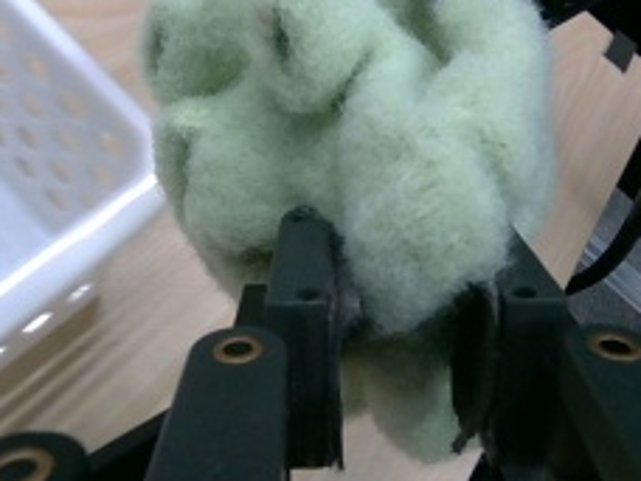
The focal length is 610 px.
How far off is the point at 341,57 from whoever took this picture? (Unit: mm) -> 82 mm
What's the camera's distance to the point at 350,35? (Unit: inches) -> 3.2 in
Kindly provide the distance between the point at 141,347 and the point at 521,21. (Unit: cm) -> 16.9 cm
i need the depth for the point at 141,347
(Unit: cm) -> 21.0 cm
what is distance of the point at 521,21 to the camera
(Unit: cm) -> 8.3 cm
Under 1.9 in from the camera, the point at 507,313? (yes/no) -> no
